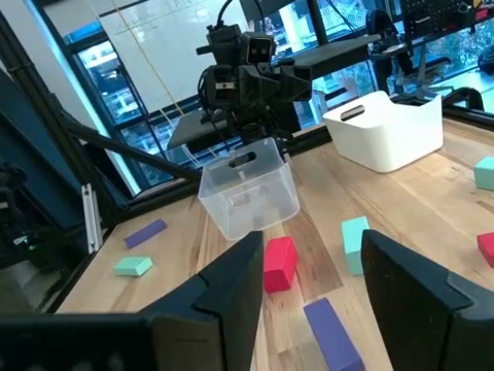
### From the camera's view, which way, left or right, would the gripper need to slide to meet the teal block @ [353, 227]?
Right

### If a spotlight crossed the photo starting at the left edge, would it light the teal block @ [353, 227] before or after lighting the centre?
After

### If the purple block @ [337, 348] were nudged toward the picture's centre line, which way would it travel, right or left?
Left

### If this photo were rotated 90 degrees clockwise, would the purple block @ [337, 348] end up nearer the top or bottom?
Bottom

